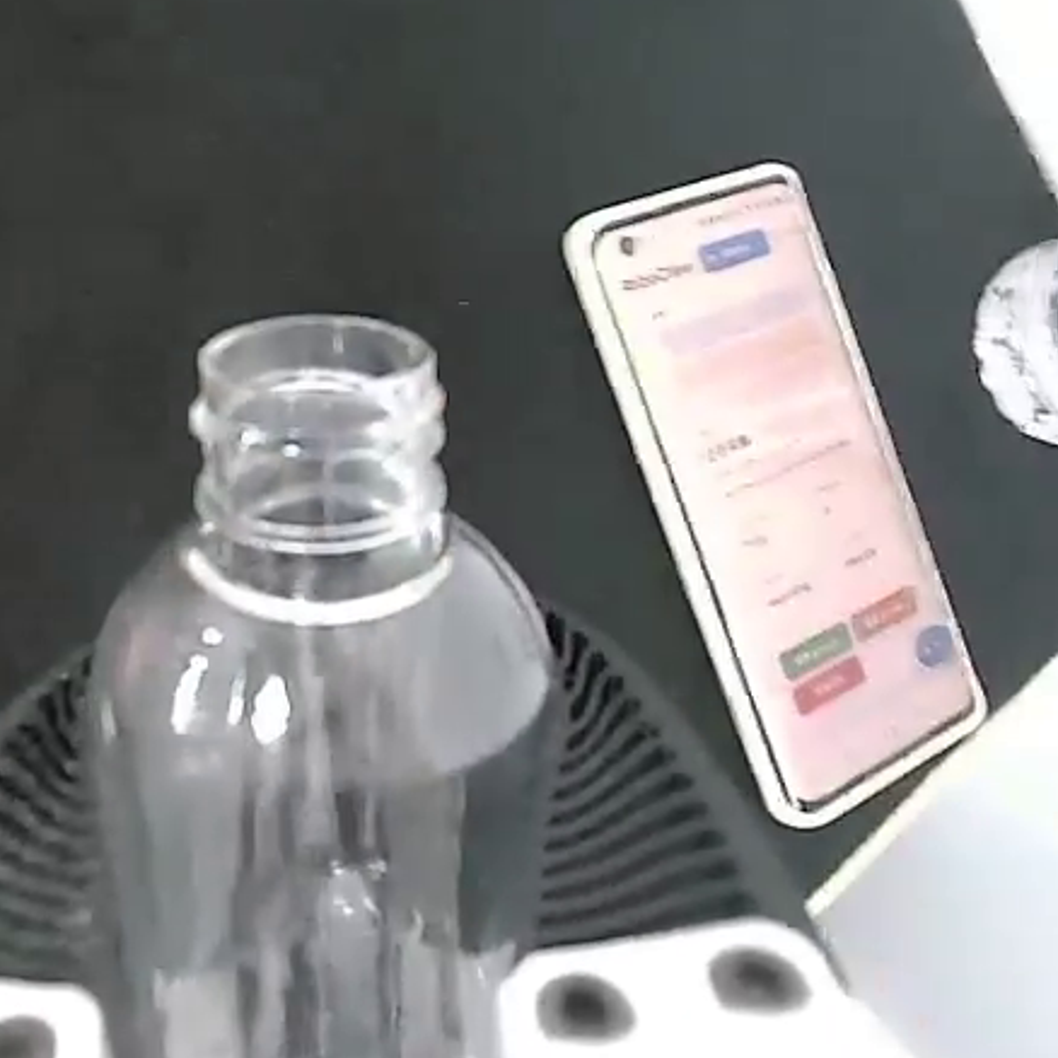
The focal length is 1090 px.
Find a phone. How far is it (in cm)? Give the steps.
Position in the image: (779, 479)
Opposite edges: (672, 189), (885, 785)
Span in the image = √((885 − 672)² + (785 − 189)²) = 633 px
Actual span ≈ 16.5 cm
Depth = focal length × actual span / span in the image = 1090 × 16.5 / 633 = 28.4 cm
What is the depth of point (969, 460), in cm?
31.3
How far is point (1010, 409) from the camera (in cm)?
31.7
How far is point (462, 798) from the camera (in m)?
0.10
